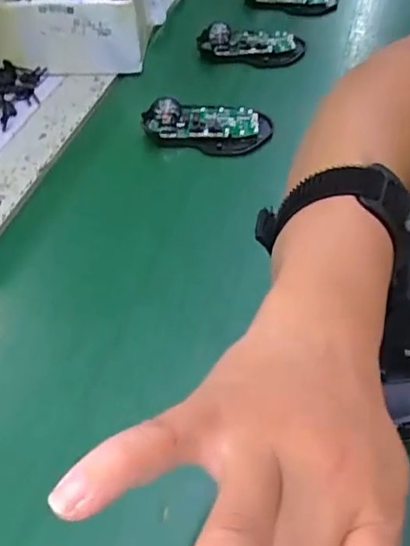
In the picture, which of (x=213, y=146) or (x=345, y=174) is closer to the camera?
(x=345, y=174)

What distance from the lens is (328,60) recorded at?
77.8cm

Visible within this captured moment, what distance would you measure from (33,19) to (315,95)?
444 mm

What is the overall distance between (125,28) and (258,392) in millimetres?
489

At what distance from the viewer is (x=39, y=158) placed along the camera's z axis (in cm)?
48.5

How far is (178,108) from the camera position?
0.494m

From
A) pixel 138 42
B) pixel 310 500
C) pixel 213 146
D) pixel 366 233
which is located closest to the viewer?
pixel 310 500

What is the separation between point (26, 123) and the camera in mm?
519

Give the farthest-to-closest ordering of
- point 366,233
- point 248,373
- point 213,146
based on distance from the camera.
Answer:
point 213,146 > point 366,233 > point 248,373

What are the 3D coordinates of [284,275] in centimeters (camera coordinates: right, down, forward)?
(3.3, 0.1, 22.5)

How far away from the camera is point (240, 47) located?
0.597 meters

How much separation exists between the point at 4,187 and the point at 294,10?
449 mm

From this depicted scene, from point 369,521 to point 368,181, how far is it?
162mm

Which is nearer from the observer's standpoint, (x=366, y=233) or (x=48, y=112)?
(x=366, y=233)

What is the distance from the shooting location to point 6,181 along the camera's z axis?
461 mm

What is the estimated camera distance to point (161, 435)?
0.460 feet

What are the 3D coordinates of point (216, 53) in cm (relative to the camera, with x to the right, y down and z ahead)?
(1.2, -23.7, 60.1)

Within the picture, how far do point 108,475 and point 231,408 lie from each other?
4.4cm

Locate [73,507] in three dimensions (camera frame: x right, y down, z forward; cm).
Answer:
(-3.1, 5.6, 12.6)

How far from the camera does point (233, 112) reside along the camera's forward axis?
0.514 meters

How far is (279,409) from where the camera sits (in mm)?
162

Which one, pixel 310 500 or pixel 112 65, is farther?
pixel 112 65

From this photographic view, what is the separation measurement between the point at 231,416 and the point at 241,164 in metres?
0.361
